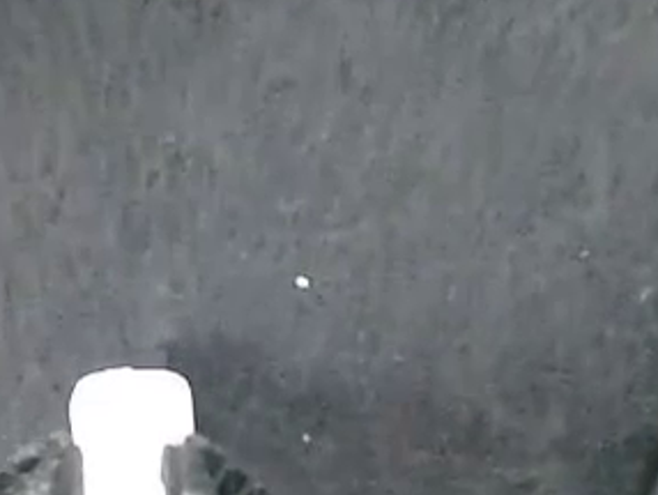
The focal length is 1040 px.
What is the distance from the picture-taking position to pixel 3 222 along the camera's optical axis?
0.13m

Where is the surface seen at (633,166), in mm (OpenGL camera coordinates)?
(36, 9, -134)

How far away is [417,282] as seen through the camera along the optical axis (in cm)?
13.5

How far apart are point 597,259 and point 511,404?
2.1cm

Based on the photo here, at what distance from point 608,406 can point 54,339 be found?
0.238 feet

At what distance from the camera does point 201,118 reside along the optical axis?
0.417 feet

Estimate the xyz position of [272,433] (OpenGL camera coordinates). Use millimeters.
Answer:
(-7, -25, -138)

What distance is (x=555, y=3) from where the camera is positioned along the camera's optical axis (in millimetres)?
129

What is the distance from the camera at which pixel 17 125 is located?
0.12 m

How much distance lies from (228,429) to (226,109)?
0.137 feet

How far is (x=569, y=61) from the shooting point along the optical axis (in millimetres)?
130

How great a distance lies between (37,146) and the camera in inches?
4.96

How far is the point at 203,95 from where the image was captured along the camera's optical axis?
0.13 metres

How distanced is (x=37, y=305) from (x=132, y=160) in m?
0.02

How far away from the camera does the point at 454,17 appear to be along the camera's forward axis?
128 millimetres

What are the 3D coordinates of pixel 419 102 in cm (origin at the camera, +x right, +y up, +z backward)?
(1.1, 1.7, -13.0)

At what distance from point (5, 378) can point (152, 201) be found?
3.1 centimetres

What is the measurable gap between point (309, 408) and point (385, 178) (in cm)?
3.2
